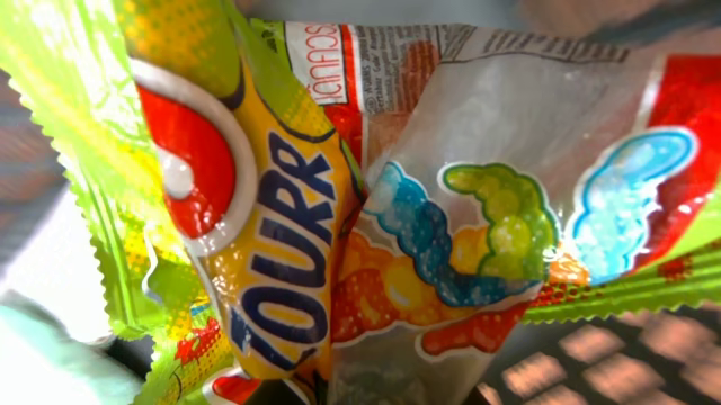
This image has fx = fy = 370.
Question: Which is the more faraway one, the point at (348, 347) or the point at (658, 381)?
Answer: The point at (658, 381), it's more distant.

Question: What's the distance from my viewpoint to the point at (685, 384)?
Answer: About 0.150 m from the camera.

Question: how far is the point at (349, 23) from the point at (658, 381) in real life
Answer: approx 0.216 m

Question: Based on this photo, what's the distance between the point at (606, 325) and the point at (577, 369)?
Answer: Around 0.028 m, point to point.

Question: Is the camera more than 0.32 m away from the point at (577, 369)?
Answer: no

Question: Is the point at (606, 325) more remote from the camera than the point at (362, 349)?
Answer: yes

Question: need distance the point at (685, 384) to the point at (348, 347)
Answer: 0.161 m

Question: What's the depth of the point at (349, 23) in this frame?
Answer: Around 0.181 m.

